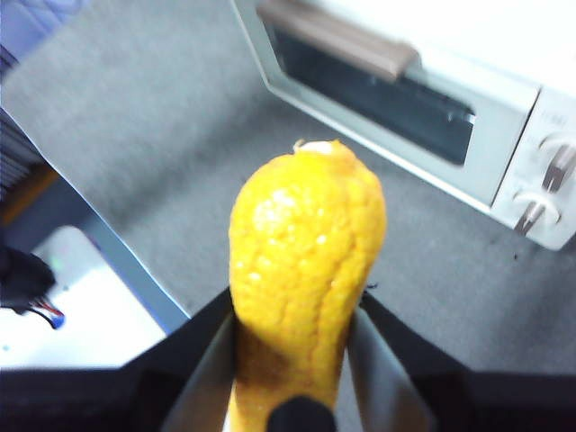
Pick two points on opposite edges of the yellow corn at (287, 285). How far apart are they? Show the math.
Physical span ≈ 3.4 cm
Edges: (229, 285), (364, 286)
Span in pixels = √((364 − 229)² + (286 − 285)²) = 135 px
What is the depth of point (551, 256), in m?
0.378
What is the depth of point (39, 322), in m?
0.476
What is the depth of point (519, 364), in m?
0.348
